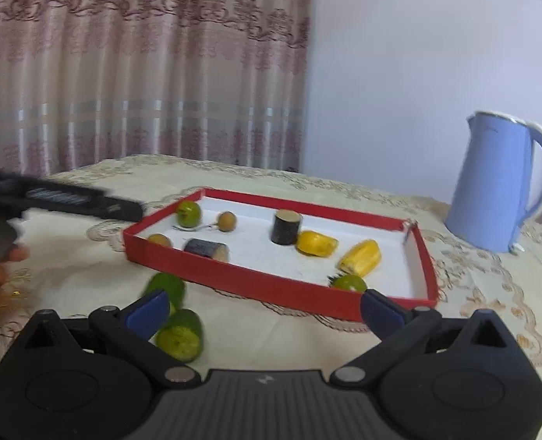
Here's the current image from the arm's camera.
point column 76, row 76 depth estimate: 71.9 centimeters
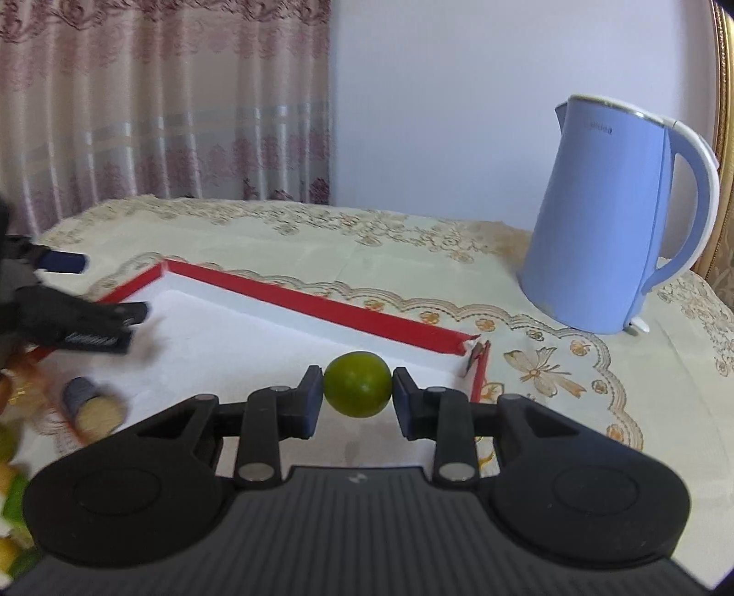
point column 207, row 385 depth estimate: 22.4 centimeters
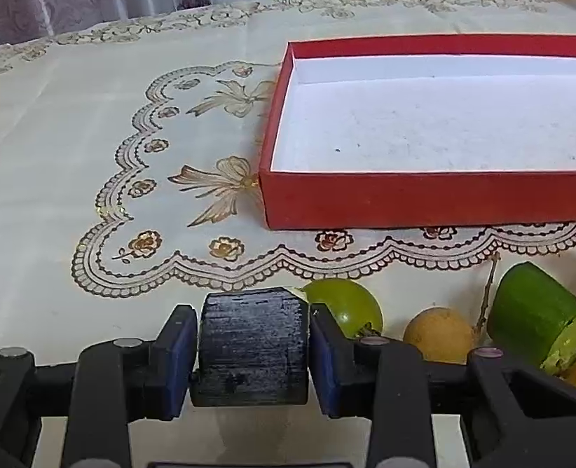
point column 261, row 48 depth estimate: 47.4 centimeters
